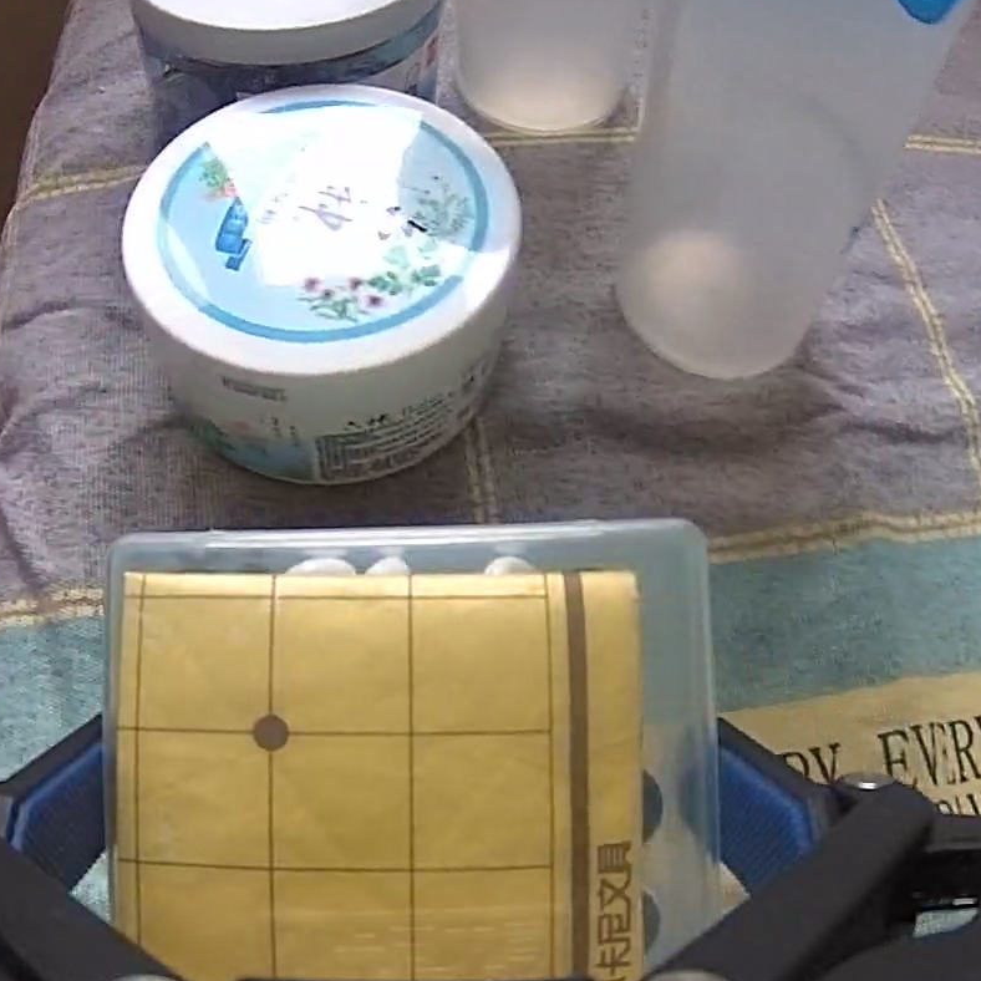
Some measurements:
- What distance separates the white round jar at column 316, row 250 from the camera?
- It's about 21.7 cm away.
- How much jaw opening does the white round jar at column 316, row 250 require?
- About 9.2 cm.
